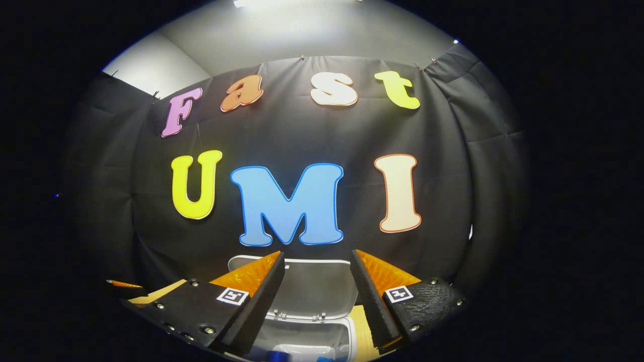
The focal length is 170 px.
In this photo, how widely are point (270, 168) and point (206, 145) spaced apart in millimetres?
300

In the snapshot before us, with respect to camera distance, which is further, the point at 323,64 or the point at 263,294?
the point at 323,64

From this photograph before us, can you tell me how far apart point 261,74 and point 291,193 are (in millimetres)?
609

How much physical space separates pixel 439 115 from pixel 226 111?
2.924ft

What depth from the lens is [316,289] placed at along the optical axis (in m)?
0.17

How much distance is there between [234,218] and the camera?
455 millimetres

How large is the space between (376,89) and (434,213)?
589 mm

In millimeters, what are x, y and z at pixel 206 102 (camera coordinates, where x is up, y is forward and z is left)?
(421, 498, 510)

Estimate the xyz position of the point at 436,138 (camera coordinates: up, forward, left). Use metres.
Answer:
(0.212, 0.490, -0.465)

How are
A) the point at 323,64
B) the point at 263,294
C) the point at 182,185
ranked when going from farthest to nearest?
1. the point at 323,64
2. the point at 182,185
3. the point at 263,294

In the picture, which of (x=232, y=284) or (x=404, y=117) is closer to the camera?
(x=232, y=284)

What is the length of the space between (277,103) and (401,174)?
1.685 feet

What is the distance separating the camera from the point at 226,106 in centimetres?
49.7

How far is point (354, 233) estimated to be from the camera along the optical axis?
467 millimetres

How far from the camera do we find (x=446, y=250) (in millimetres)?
456

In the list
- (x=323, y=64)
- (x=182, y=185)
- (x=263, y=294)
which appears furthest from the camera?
(x=323, y=64)

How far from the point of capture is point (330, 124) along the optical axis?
1.618 ft

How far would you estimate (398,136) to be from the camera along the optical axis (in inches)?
19.50

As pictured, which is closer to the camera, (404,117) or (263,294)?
(263,294)

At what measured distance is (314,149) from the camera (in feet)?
1.59

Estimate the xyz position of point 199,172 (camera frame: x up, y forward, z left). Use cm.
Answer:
(5.3, 46.9, 43.9)

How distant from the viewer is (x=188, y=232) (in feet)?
1.45

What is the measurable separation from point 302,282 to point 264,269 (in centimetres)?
9.5
